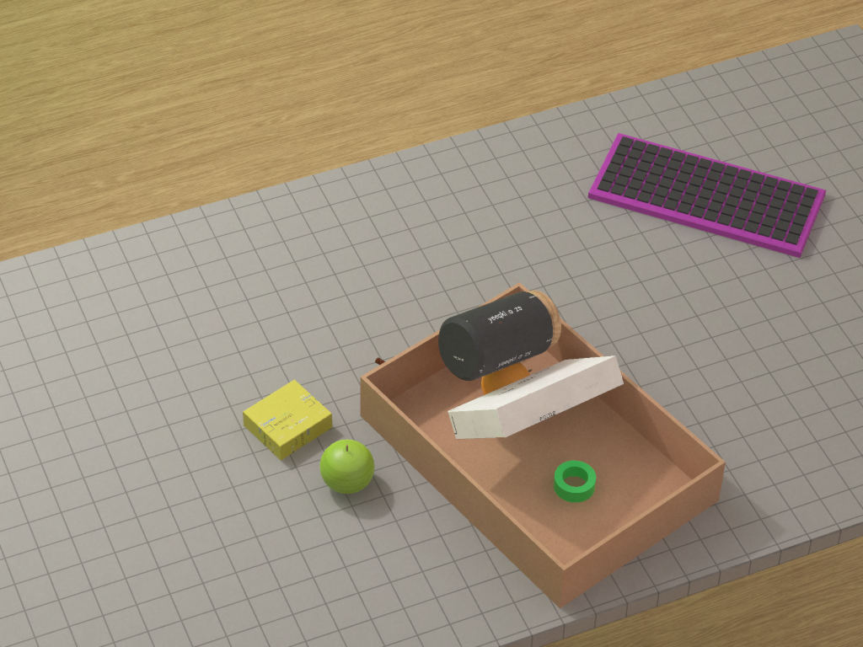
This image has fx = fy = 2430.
[request] Which is the closer of the two, the spot at (647, 537) or the spot at (241, 111)?
[reply] The spot at (647, 537).
[request] Tell which is farther away: the keyboard at (708, 195) or the spot at (76, 576).
[reply] The keyboard at (708, 195).
[request] Range to the box at (535, 398)?
[reply] Approximately 2.91 m.
[request] what depth is the spot at (99, 168) at
[reply] Approximately 4.31 m.
[request] Where along the depth axis is the spot at (436, 419), counting from the camera?
[reply] Approximately 3.06 m.
[request] How far is the spot at (496, 136) from the keyboard at (708, 195)?
[reply] Approximately 0.31 m.
[request] What distance is the spot at (645, 498) from the camera at?
[reply] Approximately 2.98 m.
[request] depth from camera for the spot at (496, 136)
[reply] Approximately 3.41 m.
